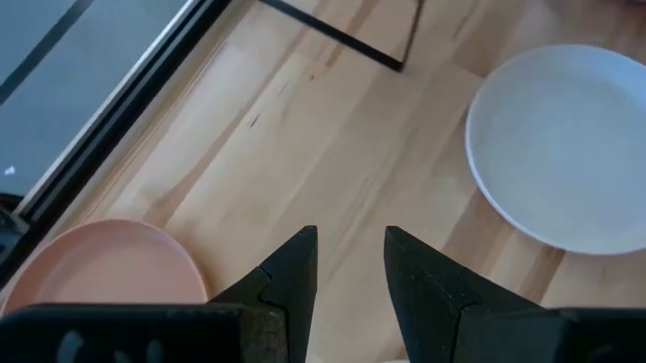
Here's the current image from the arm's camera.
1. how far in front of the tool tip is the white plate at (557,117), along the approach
20.8 centimetres.
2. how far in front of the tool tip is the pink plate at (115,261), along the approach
16.1 centimetres.
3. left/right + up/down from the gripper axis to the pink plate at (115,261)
20.6 centimetres to the left, 11.5 centimetres down.
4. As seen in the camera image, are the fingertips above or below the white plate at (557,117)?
Below.
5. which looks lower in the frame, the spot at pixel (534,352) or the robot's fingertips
The spot at pixel (534,352).
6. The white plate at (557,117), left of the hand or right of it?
Right.
